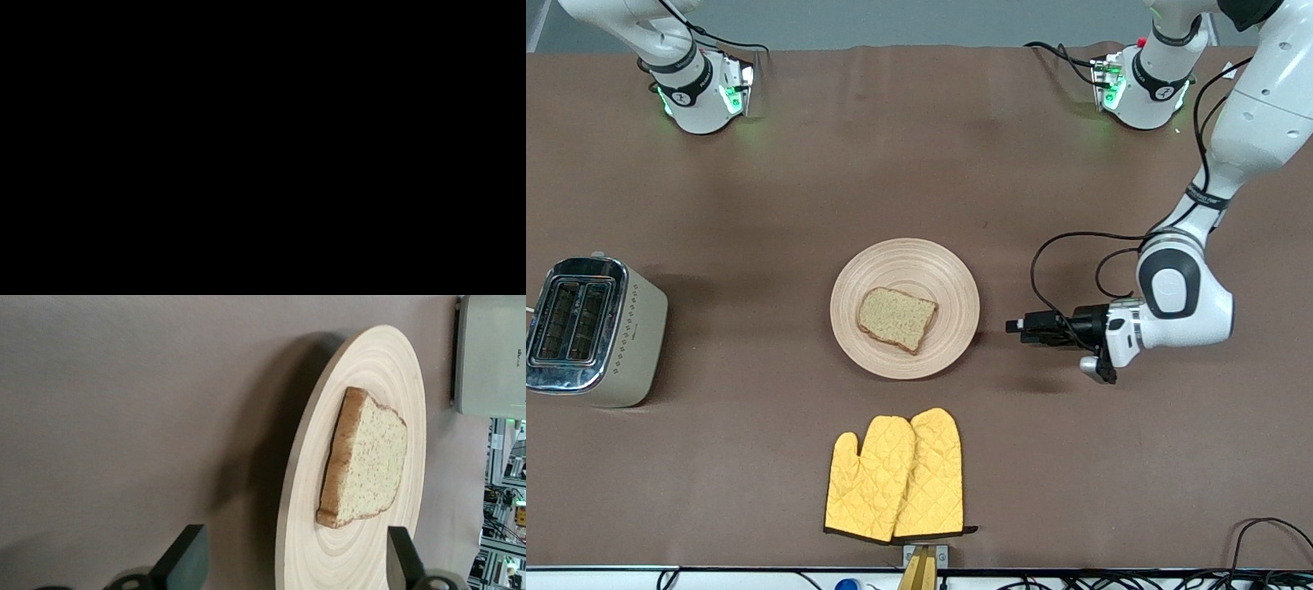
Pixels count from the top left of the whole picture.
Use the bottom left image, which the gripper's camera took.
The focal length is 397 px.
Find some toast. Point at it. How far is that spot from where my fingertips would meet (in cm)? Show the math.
Where the fingertips would meet: at (295, 556), depth ≈ 16.4 cm
Toast: at (365, 459), depth ≈ 35.2 cm
Ahead = object depth − fingertip depth = 35.2 − 16.4 = 18.8 cm
Right of the fingertips ≈ 5.0 cm
Down from the fingertips ≈ -1.5 cm
Straight-line distance = √(ahead² + right² + down²) = √(18.8² + 5.0² + (-1.5)²) = 19.5 cm
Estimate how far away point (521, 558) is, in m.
1.453
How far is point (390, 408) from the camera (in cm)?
38.4
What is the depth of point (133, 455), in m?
0.192
